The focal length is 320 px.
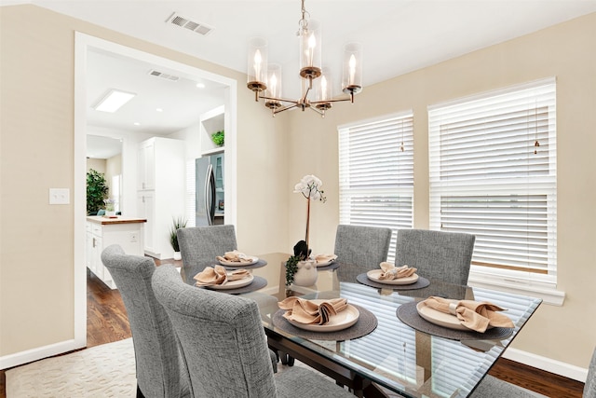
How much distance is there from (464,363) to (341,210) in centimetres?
269

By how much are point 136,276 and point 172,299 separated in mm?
443

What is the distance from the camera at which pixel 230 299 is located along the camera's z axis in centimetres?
67

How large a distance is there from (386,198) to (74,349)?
2947 mm

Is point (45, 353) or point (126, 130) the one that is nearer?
point (45, 353)

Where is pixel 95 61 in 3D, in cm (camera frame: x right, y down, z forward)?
(-210, -143, 328)

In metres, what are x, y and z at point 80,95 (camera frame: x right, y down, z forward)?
(-1.71, -0.81, 2.50)

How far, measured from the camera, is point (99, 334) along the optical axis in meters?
2.74

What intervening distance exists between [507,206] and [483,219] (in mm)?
196

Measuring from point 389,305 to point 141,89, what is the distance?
417 centimetres

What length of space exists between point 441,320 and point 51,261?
2.68 metres

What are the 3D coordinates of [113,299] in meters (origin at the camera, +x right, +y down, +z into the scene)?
(-2.13, 1.16, 3.65)

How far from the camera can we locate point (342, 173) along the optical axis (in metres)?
3.52

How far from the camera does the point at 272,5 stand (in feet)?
7.92

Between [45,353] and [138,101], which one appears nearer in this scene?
[45,353]

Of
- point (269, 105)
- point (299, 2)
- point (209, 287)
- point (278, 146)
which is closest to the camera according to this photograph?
point (209, 287)

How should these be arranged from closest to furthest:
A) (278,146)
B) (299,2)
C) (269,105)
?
1. (269,105)
2. (299,2)
3. (278,146)

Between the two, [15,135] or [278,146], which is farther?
[278,146]

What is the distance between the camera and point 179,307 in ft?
2.31

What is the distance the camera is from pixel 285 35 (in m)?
2.84

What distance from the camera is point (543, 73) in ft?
7.15

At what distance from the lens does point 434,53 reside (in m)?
2.63

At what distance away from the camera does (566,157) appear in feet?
6.86
